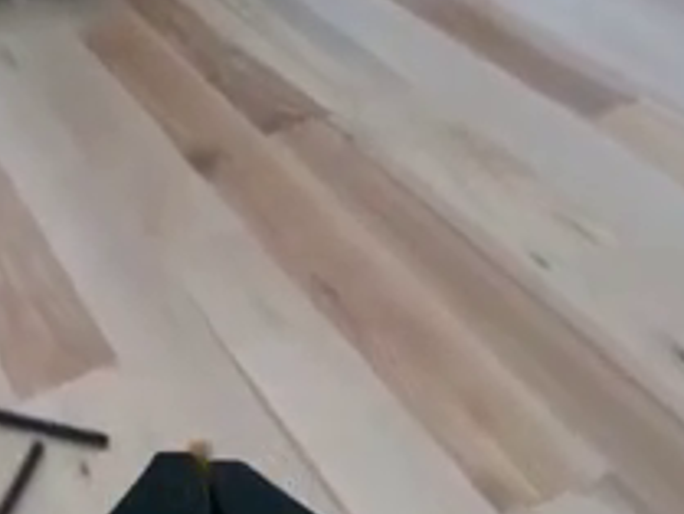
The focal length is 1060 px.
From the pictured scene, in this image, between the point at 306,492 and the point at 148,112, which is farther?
the point at 148,112

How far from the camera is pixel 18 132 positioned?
1.958 feet

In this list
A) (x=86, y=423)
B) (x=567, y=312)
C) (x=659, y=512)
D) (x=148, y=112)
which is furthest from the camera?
(x=148, y=112)

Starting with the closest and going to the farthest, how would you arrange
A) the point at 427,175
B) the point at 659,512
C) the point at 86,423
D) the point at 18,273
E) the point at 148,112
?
the point at 659,512 → the point at 86,423 → the point at 18,273 → the point at 427,175 → the point at 148,112

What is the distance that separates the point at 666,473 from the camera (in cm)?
39.5

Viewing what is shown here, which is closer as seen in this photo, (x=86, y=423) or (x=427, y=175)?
(x=86, y=423)

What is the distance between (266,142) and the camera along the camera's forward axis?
1.876ft

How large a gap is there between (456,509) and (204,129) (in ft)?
0.918

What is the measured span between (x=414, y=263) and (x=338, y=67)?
179 mm

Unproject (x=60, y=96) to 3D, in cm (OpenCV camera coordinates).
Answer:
(-16.9, -9.7, 62.6)

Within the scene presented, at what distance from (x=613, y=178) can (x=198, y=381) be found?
0.715 ft

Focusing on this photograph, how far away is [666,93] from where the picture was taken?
0.579 meters

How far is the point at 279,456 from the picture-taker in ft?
1.329

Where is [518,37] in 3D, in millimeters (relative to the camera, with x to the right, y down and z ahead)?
(93, -121, 636)

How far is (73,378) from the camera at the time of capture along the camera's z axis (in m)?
0.442

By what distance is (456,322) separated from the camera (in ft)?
1.502

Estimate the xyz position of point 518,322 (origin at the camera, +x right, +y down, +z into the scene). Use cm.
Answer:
(6.8, 2.7, 45.6)

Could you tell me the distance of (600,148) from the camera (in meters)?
0.546

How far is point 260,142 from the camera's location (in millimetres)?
572

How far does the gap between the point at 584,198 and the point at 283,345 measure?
0.523 ft

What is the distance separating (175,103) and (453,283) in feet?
0.712

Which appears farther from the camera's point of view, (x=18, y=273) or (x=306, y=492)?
(x=18, y=273)

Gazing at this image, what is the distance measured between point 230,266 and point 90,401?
0.098 meters
